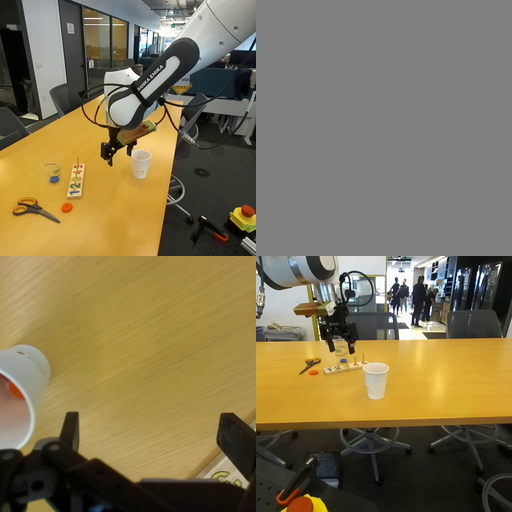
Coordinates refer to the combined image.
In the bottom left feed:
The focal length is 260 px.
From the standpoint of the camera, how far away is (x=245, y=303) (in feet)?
0.896

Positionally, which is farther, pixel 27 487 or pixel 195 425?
pixel 195 425

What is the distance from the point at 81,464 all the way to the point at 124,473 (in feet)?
0.920

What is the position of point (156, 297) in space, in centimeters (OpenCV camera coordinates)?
(2.8, -8.8, 26.9)

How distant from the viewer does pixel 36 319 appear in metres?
0.276

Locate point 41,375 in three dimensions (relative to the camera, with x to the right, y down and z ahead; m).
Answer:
(-0.084, -0.008, 0.243)

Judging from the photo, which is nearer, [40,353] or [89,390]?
[40,353]

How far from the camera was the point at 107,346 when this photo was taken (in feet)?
0.948

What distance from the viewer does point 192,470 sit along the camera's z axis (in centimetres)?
35.7

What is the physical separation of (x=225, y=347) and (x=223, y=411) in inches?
3.07

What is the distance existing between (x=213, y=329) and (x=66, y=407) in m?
0.189

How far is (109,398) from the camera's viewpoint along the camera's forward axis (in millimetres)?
315

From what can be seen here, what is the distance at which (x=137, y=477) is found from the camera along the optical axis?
0.363m

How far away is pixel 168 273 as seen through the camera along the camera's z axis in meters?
0.261

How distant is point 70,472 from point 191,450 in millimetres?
277

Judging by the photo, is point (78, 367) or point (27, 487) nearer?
point (27, 487)

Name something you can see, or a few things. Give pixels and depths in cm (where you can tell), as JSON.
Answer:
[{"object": "round orange block", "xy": [15, 391]}, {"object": "white cup", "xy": [27, 370], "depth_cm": 21.5}]

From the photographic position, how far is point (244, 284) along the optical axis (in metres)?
0.266
